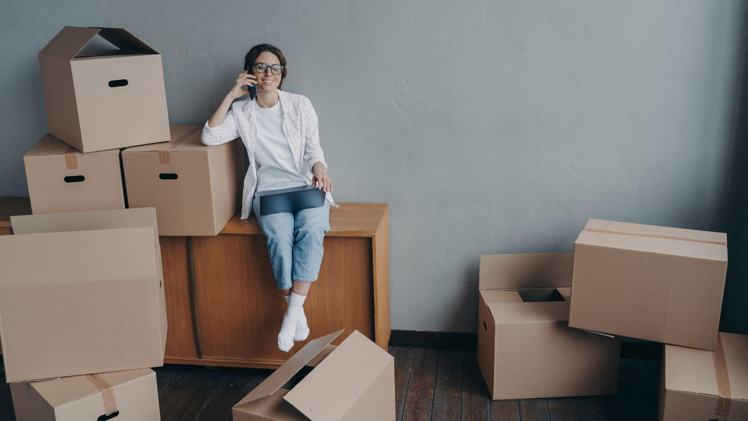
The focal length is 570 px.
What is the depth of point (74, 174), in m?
1.977
